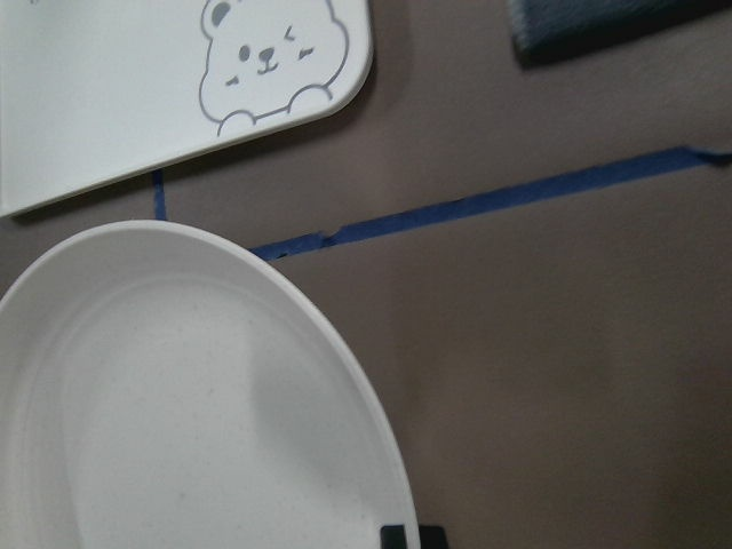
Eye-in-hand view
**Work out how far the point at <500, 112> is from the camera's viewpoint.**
The camera is 0.256 metres from the point at <500, 112>.

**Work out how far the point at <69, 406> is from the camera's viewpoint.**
The camera is 0.219 metres from the point at <69, 406>.

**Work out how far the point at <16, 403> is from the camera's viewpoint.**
The camera is 0.221 metres from the point at <16, 403>.

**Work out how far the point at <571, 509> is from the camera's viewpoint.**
The camera is 0.232 metres from the point at <571, 509>.

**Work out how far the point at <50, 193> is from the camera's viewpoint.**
The camera is 0.413 metres from the point at <50, 193>.

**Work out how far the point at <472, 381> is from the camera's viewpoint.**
The camera is 0.255 metres from the point at <472, 381>.

